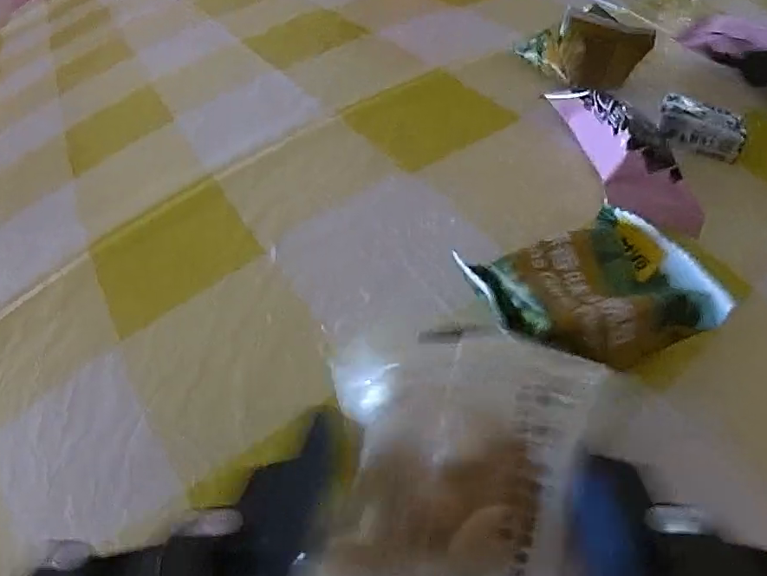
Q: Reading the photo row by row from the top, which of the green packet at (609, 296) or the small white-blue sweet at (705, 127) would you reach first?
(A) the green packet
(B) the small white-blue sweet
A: B
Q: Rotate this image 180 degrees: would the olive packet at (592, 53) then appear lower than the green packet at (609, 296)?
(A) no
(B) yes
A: B
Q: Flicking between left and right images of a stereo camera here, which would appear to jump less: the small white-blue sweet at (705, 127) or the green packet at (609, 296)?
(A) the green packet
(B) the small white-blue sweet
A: B
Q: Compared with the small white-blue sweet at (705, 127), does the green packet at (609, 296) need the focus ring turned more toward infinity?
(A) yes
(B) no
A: B
